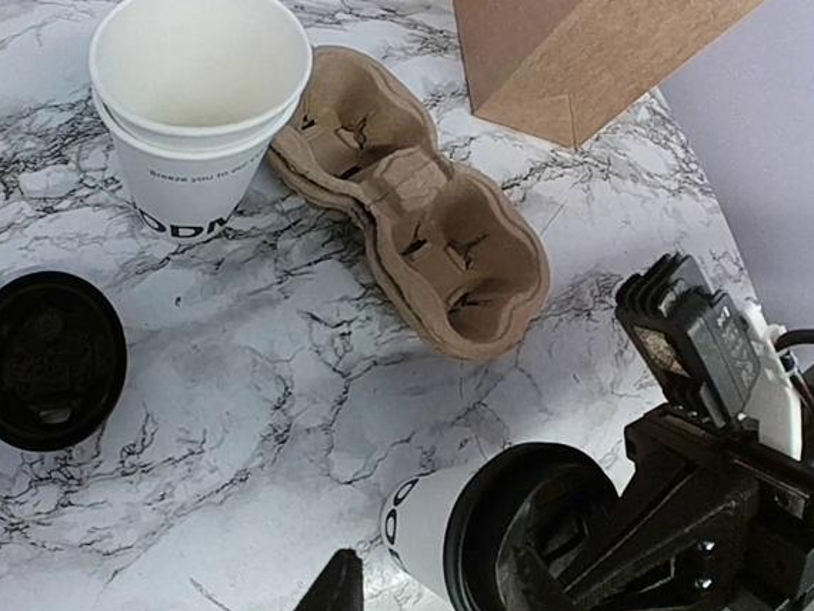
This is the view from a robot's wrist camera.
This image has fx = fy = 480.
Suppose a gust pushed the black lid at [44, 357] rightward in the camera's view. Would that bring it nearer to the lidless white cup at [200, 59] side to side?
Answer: yes
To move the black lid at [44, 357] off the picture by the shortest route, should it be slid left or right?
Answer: left
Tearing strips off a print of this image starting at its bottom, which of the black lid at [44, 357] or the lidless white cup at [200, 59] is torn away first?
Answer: the black lid
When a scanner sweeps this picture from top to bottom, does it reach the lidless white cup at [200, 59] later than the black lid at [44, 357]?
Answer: no
